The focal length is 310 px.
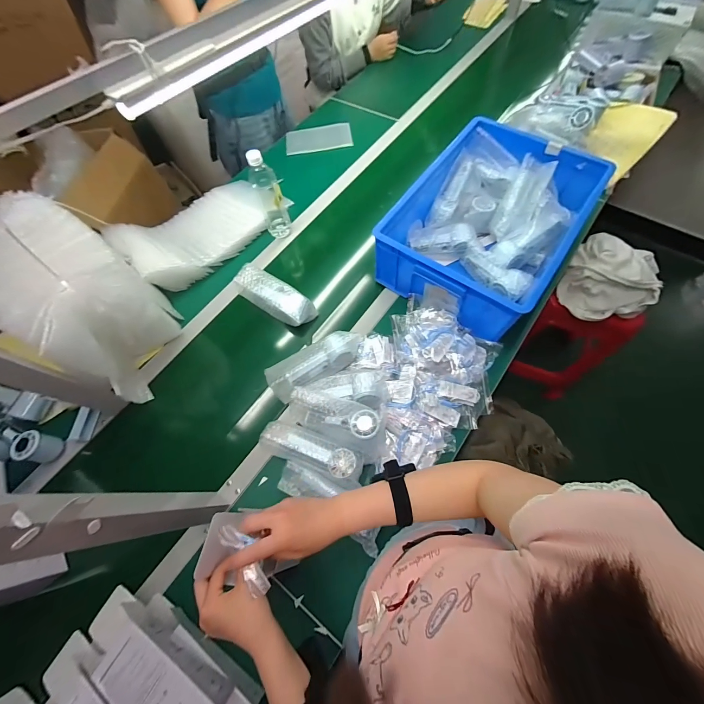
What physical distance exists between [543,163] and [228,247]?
810 millimetres

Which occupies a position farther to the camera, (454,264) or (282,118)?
(282,118)

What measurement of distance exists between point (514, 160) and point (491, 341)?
1.554ft

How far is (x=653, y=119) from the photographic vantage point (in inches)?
34.17

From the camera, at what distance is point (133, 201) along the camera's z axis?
126.4 cm

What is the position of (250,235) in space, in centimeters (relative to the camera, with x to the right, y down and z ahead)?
(-27.7, -31.9, 84.6)

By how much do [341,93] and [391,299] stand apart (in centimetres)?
104.7

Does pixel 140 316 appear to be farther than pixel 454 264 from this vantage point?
No

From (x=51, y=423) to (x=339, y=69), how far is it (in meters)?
1.501

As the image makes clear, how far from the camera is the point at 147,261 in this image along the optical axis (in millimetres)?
726

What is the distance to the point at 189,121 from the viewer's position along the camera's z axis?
4.644 feet

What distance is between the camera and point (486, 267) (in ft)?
2.372

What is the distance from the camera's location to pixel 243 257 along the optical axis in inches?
34.70

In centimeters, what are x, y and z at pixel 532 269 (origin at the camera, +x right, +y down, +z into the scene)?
(44.6, -20.4, 76.1)

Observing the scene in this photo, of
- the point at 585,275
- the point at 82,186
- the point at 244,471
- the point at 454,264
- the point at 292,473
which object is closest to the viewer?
the point at 292,473

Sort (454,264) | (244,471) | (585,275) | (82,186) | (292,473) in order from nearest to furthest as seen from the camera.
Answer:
(292,473) → (244,471) → (454,264) → (585,275) → (82,186)

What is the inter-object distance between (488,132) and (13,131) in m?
0.896

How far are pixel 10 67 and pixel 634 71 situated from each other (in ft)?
6.904

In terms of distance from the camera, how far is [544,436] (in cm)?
116.5

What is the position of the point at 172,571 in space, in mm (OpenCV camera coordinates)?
(-329, 404, 567)

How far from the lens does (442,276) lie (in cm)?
61.9

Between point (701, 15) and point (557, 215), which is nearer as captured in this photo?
point (557, 215)

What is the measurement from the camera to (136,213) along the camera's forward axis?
50.68 inches
